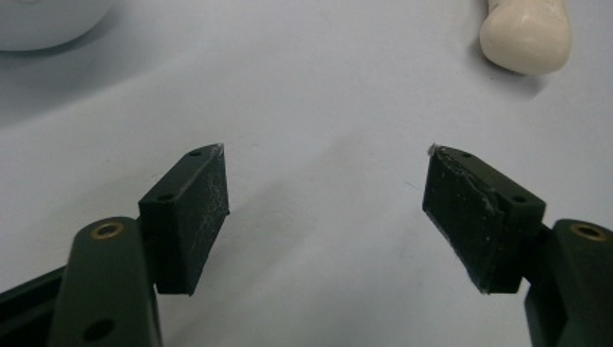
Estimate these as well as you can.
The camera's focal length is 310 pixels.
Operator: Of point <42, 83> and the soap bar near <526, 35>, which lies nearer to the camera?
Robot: point <42, 83>
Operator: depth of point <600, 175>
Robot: 7.0 in
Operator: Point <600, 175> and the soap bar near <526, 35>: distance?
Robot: 3.6 in
